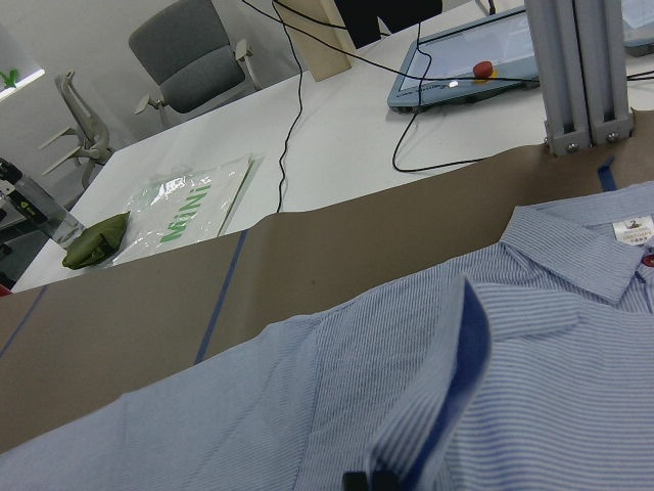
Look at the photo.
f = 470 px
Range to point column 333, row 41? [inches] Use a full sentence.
The estimated depth of point column 333, row 41 from the camera is 40.2 in.
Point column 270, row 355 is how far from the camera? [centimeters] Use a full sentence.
Point column 270, row 355 lies at roughly 43.7 cm from the camera.
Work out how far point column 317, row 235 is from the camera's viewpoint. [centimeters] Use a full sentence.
From where the picture was taken, point column 317, row 235 is about 53.1 cm away.
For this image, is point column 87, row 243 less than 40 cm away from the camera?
No
